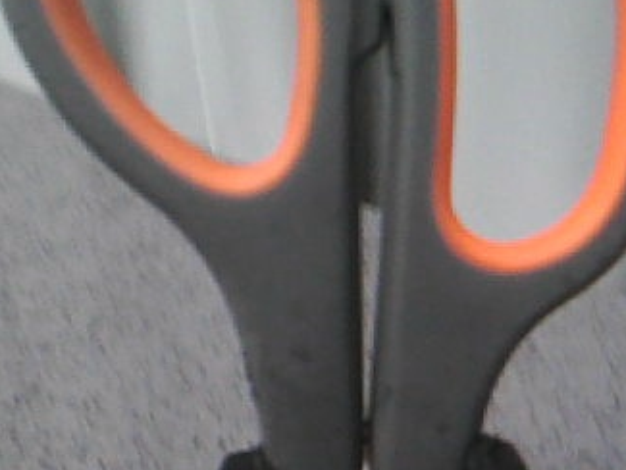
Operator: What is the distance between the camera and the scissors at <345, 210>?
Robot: 10.8cm.
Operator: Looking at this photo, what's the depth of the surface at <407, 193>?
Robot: 10.9cm.
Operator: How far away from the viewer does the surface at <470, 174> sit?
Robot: 38.5cm.
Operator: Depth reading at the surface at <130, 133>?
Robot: 10.5cm.
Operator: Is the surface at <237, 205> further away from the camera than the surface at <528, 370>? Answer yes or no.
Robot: No.
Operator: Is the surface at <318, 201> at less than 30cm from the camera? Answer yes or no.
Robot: Yes.
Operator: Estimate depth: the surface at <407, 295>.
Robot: 11.0cm.
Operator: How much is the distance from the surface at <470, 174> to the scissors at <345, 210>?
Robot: 28.4cm.
